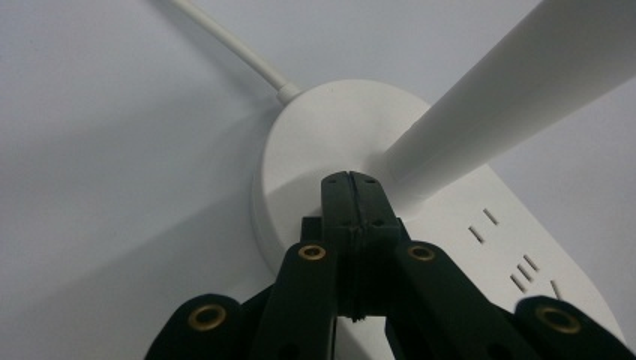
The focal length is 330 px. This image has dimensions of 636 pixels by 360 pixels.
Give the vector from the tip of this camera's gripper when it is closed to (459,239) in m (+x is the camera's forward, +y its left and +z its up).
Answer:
(0.012, -0.045, -0.015)

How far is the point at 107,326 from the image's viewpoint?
4.07 inches

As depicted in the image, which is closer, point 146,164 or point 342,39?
point 146,164

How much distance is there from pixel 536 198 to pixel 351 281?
6.84 inches

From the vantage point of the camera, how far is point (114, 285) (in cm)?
10.8

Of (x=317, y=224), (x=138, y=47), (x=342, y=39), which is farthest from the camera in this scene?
(x=342, y=39)

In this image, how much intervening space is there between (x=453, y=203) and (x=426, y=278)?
7.8 centimetres

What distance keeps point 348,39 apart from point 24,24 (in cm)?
15.6

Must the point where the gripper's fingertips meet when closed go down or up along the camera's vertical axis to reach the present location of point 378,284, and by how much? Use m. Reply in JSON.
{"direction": "down", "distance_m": 0.017}

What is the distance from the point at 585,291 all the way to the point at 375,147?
0.103 m

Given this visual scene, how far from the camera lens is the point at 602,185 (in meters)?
0.225

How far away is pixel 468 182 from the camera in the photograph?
0.140 metres

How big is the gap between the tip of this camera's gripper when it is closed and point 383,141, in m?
0.034

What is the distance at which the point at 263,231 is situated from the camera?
11.5 centimetres

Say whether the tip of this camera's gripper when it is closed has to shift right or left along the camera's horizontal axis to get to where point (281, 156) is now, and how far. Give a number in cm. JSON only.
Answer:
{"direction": "left", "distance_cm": 2.3}

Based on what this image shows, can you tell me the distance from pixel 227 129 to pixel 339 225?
0.294 ft

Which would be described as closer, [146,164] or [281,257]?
[281,257]

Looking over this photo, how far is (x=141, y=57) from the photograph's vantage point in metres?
0.146

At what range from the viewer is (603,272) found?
0.191m

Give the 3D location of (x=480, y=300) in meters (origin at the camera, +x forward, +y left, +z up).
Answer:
(0.057, -0.028, -0.021)

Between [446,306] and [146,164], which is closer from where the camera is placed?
[446,306]

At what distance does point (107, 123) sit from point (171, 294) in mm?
72

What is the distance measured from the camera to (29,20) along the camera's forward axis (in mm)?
135

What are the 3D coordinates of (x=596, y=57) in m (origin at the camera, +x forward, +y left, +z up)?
(0.057, -0.049, 0.022)

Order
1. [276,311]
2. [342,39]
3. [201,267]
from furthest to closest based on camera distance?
1. [342,39]
2. [201,267]
3. [276,311]

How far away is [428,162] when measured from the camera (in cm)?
9.4

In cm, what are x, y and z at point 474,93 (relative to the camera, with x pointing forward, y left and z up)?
(7.6, -3.7, 2.0)
